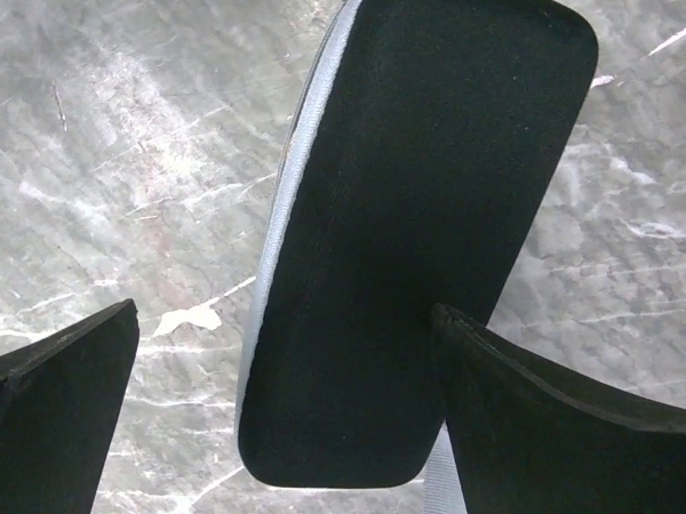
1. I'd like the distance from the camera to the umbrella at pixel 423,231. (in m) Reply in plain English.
From where the picture was taken, the umbrella at pixel 423,231 is about 0.148 m away.
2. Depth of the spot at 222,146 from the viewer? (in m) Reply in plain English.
The range from the camera to the spot at 222,146 is 0.198 m.
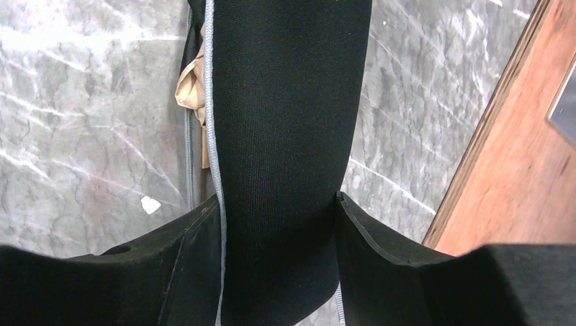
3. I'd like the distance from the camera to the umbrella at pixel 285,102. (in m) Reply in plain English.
From where the picture was taken, the umbrella at pixel 285,102 is about 0.110 m away.
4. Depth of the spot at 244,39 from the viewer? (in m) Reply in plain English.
The range from the camera to the spot at 244,39 is 0.103 m.
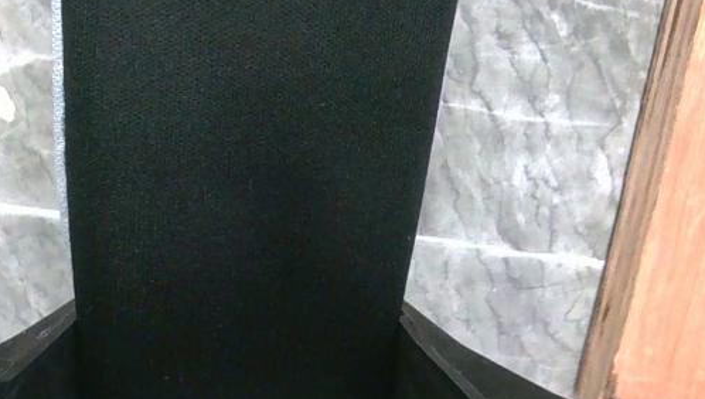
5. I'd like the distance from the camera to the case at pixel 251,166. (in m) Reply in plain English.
From where the picture was taken, the case at pixel 251,166 is about 0.104 m away.
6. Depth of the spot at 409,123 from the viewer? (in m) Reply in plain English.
The range from the camera to the spot at 409,123 is 0.109 m.
